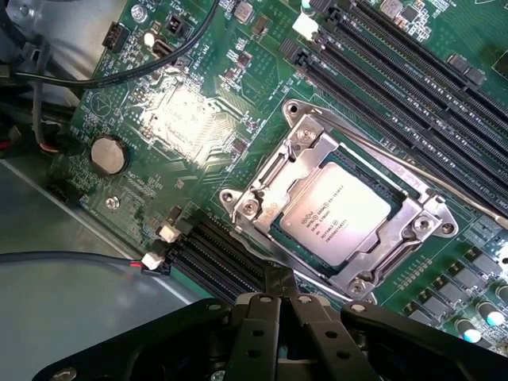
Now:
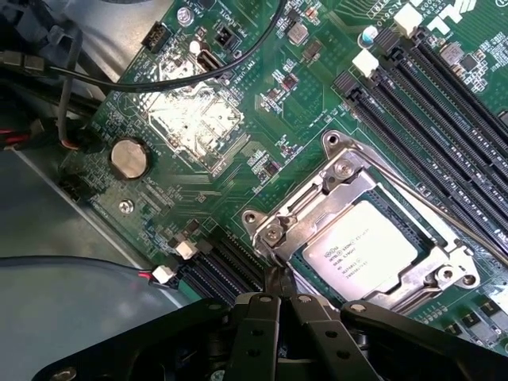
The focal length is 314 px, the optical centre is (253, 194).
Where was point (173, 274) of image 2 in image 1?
[161, 259]
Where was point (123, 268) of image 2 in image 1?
[114, 260]
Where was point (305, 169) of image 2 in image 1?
[271, 141]
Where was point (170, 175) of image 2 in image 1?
[148, 166]
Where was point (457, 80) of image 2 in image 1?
[401, 32]
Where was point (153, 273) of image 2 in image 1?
[142, 261]
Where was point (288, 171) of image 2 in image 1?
[256, 146]
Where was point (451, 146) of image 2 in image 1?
[407, 97]
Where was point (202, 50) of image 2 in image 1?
[156, 40]
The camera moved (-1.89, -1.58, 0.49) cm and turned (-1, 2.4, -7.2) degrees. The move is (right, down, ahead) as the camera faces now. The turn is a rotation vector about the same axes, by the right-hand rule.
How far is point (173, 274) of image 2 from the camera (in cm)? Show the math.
Match in image 1: (161, 259)
Lens distortion: small
Corrected for the turn = (161, 259) rotated by (1, -2.4, 7.2) degrees = (140, 241)
Shift in x = 140 − 173 = -33 px
Pixels from centre = 140 − 253 = -113 px
Depth = (focal length × move right − pixels from centre × move ahead) / shift = (314 × (-1.89) − (-113) × 0.49) / (-33) = (-593.46 − (-55.37)) / (-33) = -538.09 / (-33) = 16.3 cm
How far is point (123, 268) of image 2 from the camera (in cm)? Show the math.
Match in image 1: (114, 260)
Lens distortion: small
Corrected for the turn = (114, 260) rotated by (1, -2.4, 7.2) degrees = (91, 237)
Shift in x = 91 − 123 = -32 px
Pixels from centre = 91 − 253 = -162 px
Depth = (focal length × move right − pixels from centre × move ahead) / shift = (314 × (-1.89) − (-162) × 0.49) / (-32) = (-593.46 − (-79.38)) / (-32) = -514.08 / (-32) = 16.1 cm
